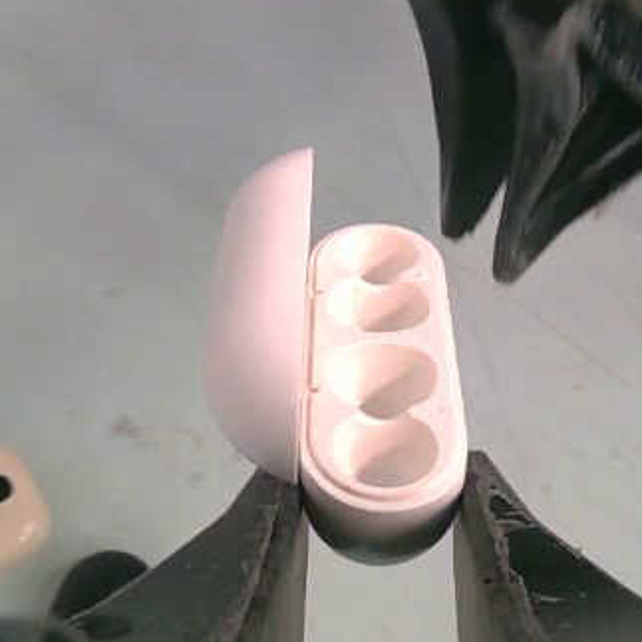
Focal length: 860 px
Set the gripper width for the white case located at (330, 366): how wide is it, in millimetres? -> 37 mm
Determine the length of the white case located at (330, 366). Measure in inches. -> 2.5 in
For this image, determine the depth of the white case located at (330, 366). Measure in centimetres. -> 12.4 cm
